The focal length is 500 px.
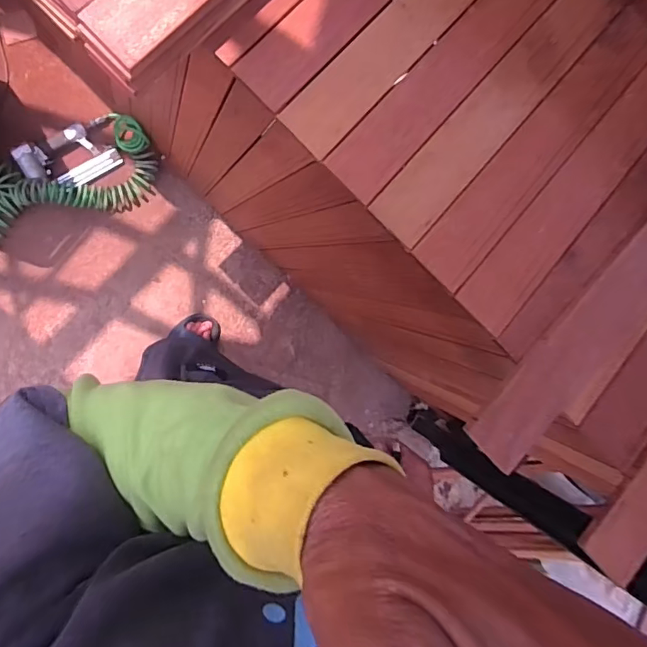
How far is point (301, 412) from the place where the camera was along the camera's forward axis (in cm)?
20.8

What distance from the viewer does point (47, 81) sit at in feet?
3.55

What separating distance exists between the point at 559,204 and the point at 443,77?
0.19 m

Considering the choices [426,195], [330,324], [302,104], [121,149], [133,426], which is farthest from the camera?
[330,324]

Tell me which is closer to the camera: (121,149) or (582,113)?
(582,113)

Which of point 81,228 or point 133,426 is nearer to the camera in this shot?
point 133,426

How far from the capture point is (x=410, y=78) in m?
0.52

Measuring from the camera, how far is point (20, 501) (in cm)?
21.7

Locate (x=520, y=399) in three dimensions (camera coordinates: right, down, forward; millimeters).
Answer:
(193, 66, 586)

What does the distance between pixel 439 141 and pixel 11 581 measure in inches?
20.46

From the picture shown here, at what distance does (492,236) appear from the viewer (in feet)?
1.88

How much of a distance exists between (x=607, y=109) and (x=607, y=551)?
0.47m

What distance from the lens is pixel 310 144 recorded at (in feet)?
1.63

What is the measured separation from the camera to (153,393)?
0.809 feet

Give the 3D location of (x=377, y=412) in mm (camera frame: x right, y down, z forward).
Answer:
(124, 217, 1476)

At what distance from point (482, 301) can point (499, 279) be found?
30 millimetres

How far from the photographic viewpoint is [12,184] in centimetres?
104.3

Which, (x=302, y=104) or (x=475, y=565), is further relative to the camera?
(x=302, y=104)

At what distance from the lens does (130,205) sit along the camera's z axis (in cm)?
118.1

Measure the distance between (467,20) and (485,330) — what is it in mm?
348

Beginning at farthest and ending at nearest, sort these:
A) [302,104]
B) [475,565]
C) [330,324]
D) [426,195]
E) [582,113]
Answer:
[330,324] > [582,113] > [426,195] > [302,104] > [475,565]

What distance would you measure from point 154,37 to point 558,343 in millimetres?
521

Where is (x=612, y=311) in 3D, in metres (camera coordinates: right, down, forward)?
(0.311, -0.027, 0.630)
